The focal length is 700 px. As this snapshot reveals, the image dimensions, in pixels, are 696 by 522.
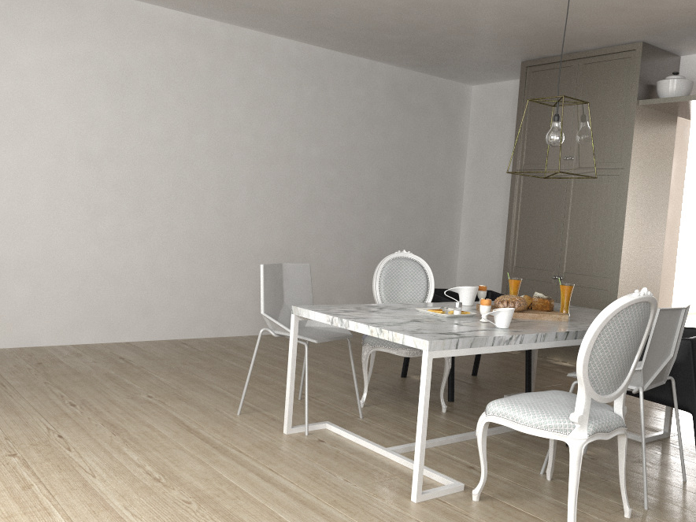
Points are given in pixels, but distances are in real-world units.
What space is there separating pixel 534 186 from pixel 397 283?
218cm

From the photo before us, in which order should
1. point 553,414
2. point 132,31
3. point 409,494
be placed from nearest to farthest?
point 553,414 < point 409,494 < point 132,31

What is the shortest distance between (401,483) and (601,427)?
30.3 inches

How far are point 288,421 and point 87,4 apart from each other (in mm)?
3168

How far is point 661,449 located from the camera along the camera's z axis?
3.34 meters

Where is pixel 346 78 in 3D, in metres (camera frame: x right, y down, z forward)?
(-0.02, -1.55, 5.93)

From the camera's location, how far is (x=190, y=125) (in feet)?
16.8

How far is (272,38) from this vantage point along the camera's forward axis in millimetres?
5461

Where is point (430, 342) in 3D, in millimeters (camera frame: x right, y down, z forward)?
(287, 283, 2440)

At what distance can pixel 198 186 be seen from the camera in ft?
17.0

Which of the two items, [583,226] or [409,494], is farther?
[583,226]

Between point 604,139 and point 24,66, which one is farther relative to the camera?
point 604,139

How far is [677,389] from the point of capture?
2947 millimetres

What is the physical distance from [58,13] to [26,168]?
1016 millimetres

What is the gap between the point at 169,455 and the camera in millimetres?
2759

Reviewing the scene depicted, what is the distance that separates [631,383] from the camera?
2699mm

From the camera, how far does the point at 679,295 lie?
9783 mm

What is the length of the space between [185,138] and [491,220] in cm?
303

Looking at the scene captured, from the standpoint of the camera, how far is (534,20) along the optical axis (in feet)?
15.1

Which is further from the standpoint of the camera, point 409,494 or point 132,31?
point 132,31

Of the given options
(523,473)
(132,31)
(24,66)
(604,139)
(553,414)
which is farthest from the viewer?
(604,139)

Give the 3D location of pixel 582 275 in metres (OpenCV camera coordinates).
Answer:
(1.77, 0.11, 5.29)

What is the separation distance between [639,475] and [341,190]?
3649mm
